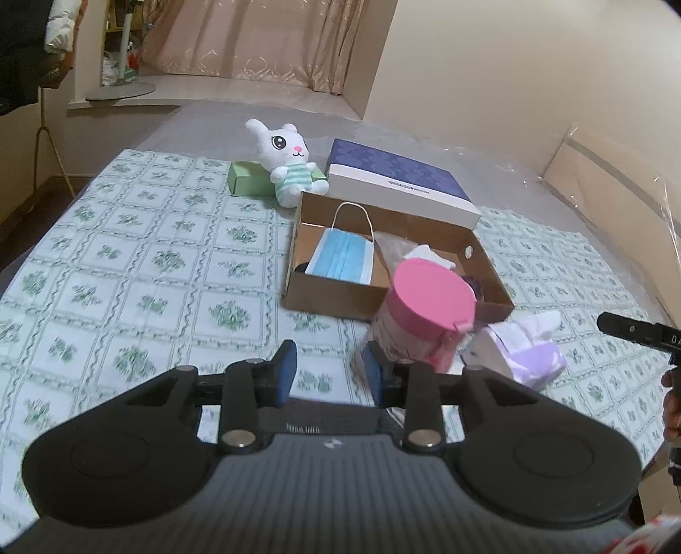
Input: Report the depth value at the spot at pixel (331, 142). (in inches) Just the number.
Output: 35.1
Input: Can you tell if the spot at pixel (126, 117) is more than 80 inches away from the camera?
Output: Nope.
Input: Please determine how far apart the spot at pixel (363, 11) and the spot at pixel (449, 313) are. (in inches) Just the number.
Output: 77.3
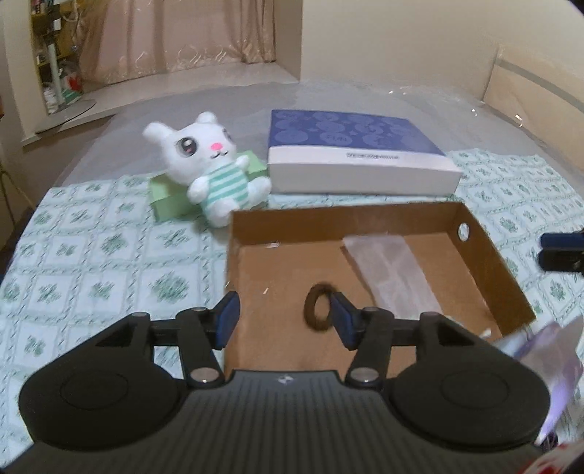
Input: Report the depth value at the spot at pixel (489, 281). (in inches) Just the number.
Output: 11.2
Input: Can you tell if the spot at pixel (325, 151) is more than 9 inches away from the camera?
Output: Yep.
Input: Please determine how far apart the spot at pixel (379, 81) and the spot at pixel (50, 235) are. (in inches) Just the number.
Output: 54.7
